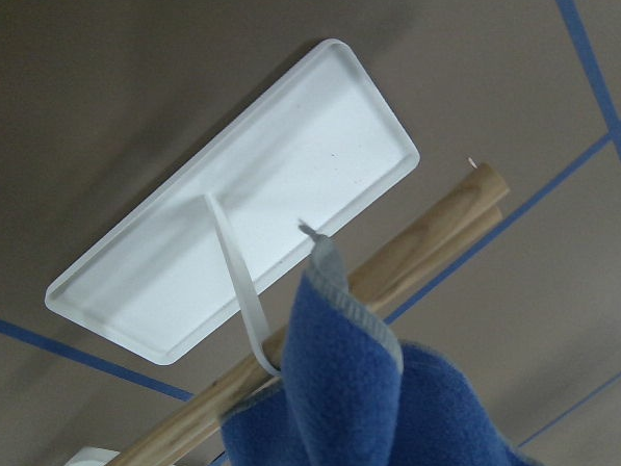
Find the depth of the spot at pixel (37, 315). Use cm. 31.2
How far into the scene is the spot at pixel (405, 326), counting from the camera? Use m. 0.437
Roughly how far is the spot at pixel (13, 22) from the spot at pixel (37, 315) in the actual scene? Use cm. 18.1
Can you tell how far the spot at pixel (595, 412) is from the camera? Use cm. 68.5
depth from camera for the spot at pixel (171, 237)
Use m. 0.310
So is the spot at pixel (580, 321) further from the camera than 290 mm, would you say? yes
